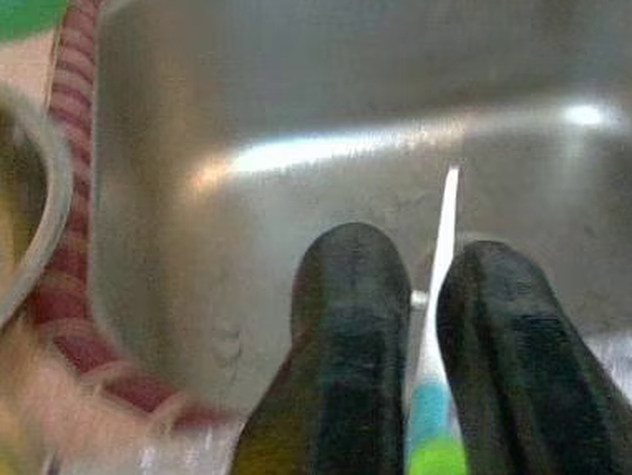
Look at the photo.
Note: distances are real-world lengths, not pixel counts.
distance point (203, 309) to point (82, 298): 18.0 centimetres
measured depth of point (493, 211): 44.8 centimetres
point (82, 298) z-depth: 19.8 centimetres
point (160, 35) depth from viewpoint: 37.6 centimetres
